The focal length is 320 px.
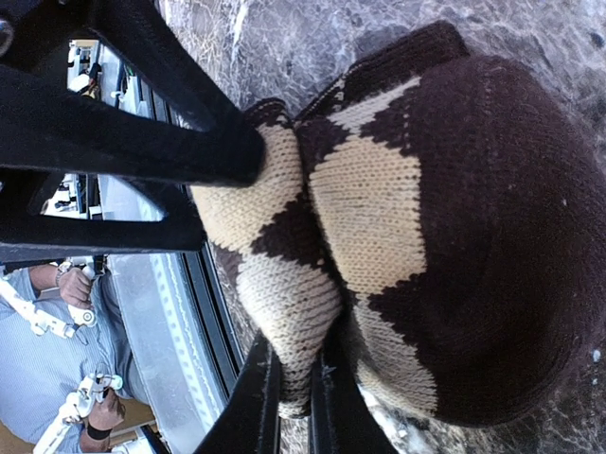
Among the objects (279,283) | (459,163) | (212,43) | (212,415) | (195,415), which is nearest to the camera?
(459,163)

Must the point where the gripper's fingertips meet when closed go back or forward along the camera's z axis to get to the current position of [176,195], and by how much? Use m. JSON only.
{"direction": "forward", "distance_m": 0.025}

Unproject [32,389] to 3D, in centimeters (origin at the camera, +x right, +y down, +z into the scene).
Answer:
(-76.9, 47.6, 65.8)

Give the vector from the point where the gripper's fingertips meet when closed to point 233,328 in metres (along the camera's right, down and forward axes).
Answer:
(-0.032, 0.022, 0.080)

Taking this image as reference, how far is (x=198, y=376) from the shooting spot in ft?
0.71

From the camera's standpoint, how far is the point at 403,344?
2.45 inches

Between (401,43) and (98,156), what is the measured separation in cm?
6.7

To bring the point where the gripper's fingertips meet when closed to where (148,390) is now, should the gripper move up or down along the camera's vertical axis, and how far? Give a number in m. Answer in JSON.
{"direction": "down", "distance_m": 0.261}

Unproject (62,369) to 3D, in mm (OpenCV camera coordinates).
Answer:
(-673, 411, 715)

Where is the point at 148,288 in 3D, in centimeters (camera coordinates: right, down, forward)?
(-14.5, 6.0, 29.9)

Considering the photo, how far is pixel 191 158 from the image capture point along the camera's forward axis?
6.2 centimetres

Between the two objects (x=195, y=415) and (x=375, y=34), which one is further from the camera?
(x=195, y=415)

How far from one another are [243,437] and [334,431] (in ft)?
0.05

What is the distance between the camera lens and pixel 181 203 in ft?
0.35

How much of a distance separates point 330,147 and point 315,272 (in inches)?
1.10

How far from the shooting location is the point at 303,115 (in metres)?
0.09

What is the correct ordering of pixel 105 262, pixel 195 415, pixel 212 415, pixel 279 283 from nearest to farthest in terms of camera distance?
pixel 279 283
pixel 212 415
pixel 195 415
pixel 105 262

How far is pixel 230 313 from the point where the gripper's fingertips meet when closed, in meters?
0.09

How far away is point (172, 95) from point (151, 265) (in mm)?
235

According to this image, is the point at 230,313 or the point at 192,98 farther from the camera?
the point at 230,313

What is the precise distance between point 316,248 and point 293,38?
72 mm

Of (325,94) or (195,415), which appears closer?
(325,94)

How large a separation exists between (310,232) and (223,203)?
2.1cm

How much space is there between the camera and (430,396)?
60 mm

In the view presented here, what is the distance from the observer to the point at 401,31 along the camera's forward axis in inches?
2.59

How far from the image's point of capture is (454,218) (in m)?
0.05

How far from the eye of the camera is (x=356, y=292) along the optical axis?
68 mm
